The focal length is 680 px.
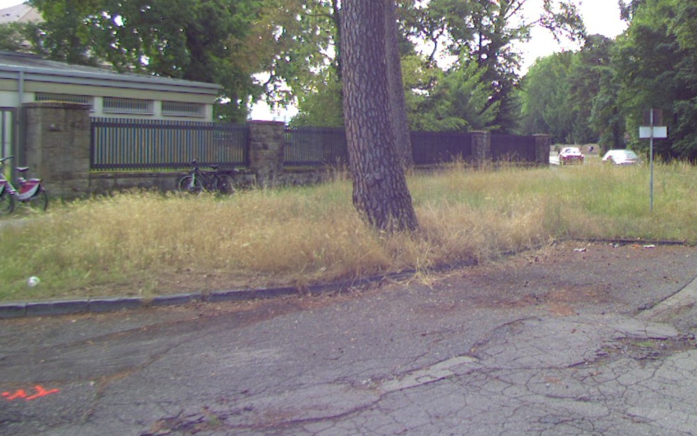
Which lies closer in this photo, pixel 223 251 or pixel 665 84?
pixel 223 251

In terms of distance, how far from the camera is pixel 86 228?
8839 mm

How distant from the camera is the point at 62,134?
16.9m

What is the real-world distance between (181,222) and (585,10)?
60.0m

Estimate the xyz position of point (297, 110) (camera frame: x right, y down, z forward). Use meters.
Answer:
(-2.07, -4.30, 28.38)

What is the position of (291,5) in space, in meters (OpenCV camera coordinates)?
(-2.18, -7.88, 26.06)

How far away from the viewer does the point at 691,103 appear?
4254cm

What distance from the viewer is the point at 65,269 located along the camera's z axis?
7886mm

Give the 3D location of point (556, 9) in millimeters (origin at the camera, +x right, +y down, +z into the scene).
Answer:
(18680, -17960, 57976)

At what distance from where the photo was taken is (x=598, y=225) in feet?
36.3

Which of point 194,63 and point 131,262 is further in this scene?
point 194,63

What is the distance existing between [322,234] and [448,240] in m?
1.65

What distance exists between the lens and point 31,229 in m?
10.3

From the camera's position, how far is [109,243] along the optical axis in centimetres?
866

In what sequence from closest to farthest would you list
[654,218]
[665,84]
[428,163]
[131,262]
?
[131,262]
[654,218]
[428,163]
[665,84]

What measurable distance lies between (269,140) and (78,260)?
13.6 meters

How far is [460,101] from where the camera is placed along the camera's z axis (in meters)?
36.8

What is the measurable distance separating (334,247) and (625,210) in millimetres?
6245

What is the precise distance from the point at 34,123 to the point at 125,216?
8405 mm

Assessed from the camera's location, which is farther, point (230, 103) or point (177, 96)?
point (230, 103)

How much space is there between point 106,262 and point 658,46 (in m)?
47.6

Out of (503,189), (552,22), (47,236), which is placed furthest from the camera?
(552,22)

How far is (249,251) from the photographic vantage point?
26.5 ft
